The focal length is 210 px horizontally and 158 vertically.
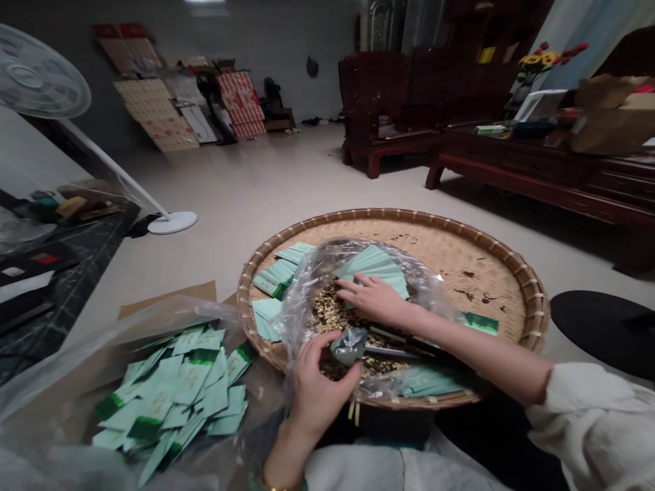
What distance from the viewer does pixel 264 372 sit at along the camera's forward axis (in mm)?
434

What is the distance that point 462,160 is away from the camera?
4.507ft

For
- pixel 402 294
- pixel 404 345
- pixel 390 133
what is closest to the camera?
pixel 404 345

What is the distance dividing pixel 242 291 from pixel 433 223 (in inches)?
24.53

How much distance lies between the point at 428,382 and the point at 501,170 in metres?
1.467

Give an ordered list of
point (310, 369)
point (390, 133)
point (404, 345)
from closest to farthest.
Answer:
point (310, 369) → point (404, 345) → point (390, 133)

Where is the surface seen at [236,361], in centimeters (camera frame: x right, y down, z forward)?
(-19.8, 33.5, 46.7)

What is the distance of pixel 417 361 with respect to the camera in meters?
0.349

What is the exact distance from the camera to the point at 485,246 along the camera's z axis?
57.8 cm

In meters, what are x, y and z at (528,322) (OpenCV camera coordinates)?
(0.378, 0.192, 0.392)

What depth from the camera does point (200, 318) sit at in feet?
1.833

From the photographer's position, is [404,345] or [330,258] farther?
[330,258]

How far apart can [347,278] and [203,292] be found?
0.517 metres

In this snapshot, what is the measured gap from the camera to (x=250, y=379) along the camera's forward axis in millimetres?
439

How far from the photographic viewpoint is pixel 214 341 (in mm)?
532

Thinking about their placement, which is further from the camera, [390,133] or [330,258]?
[390,133]

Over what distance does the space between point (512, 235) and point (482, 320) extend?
1.627m

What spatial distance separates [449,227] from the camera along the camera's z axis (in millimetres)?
652

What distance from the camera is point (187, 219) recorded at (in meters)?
1.698

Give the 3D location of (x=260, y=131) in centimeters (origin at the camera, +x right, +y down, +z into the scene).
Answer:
(-133.2, -300.8, 423.8)

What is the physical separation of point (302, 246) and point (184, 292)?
1.362 ft

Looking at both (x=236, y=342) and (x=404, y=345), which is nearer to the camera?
(x=404, y=345)

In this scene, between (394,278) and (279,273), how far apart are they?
0.299 metres
